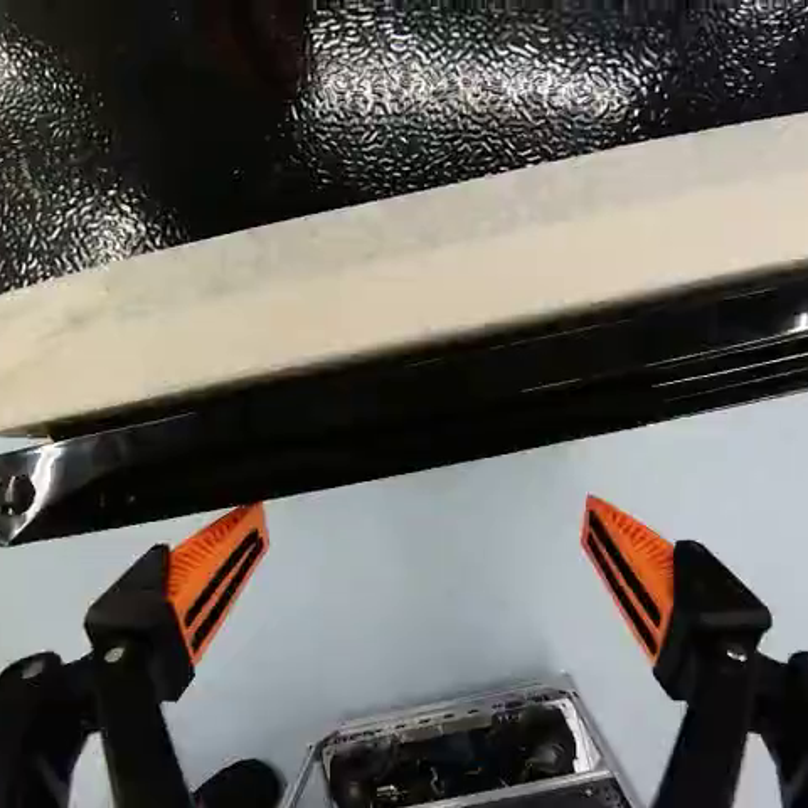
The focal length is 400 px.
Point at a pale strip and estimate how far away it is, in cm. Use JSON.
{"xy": [652, 217], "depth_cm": 13.1}
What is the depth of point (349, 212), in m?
0.14
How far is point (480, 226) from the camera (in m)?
0.13
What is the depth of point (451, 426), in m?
0.14
